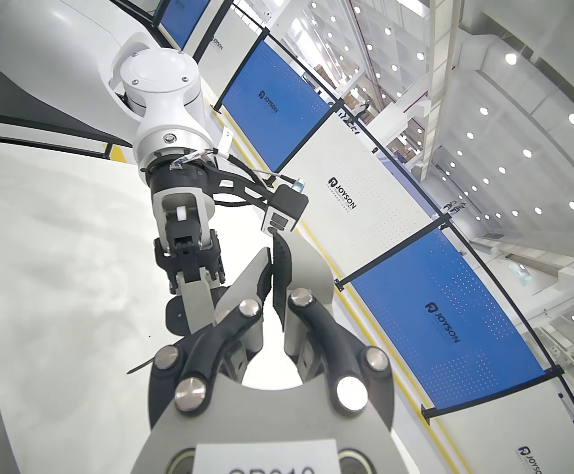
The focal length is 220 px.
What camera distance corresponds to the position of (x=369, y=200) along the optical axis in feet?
4.707

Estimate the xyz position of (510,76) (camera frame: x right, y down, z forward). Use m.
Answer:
(2.904, -1.909, 2.559)

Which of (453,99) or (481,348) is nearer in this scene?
(481,348)

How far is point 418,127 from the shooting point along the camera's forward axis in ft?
13.367

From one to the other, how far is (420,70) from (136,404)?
4.672 meters

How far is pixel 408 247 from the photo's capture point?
138.8 centimetres

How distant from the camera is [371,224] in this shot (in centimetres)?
144.7

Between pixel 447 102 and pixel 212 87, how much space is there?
3.974 metres

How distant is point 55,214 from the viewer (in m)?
0.292

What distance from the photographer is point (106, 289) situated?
29.1cm

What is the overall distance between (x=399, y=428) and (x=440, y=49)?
4187 mm

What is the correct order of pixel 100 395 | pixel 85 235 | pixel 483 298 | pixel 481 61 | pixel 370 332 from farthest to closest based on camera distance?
pixel 481 61 → pixel 370 332 → pixel 483 298 → pixel 85 235 → pixel 100 395

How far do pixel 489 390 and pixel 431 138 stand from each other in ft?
13.619

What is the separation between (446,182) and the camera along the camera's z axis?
460.4cm

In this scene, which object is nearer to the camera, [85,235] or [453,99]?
[85,235]

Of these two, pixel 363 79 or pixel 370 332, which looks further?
pixel 363 79

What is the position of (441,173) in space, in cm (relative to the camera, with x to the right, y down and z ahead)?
(334.2, -113.1, 460.2)

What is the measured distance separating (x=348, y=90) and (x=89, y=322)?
508.5 cm

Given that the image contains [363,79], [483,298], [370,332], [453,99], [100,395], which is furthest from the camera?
[363,79]

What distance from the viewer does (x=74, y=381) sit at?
21.5 centimetres

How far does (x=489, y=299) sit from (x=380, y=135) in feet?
8.326

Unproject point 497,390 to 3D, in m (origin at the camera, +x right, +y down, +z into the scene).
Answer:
(1.529, 1.174, 1.422)

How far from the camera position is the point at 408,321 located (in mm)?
1479
